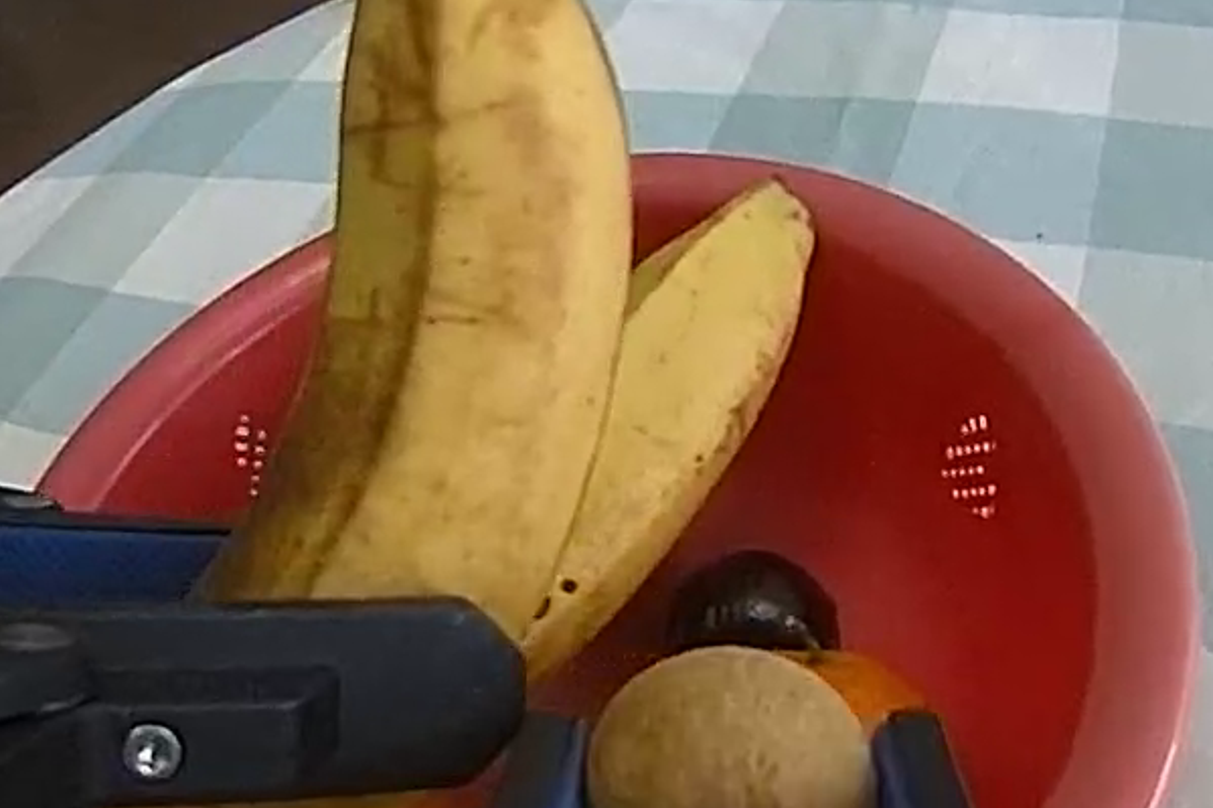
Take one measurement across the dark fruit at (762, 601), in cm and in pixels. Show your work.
True size ≈ 2.7 cm
Edge pixels: (673, 600), (831, 603)
Apparent size = √((831 - 673)² + (603 - 600)²) = 158 px
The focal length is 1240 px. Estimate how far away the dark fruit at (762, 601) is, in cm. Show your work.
Depth = focal length × true size / apparent size = 1240 × 2.7 / 158 = 21.2 cm
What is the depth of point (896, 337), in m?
0.218
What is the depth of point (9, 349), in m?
0.326
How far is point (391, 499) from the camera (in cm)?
12.1
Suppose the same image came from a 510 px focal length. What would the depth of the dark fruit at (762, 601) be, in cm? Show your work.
Depth = focal length × true size / apparent size = 510 × 2.7 / 158 = 8.7 cm
